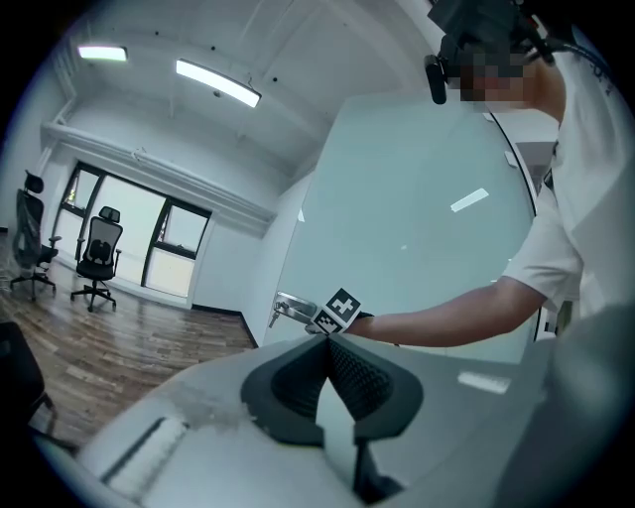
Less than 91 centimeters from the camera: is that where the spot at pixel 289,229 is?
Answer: No
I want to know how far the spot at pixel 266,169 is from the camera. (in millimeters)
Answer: 2565 millimeters
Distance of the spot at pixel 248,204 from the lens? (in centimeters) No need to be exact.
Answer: 223 centimeters
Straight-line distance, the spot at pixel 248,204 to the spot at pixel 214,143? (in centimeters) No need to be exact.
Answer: 134 centimeters
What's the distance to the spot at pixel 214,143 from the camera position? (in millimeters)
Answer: 1912 millimeters
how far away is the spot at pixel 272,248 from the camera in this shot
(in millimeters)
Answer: 2133 millimeters
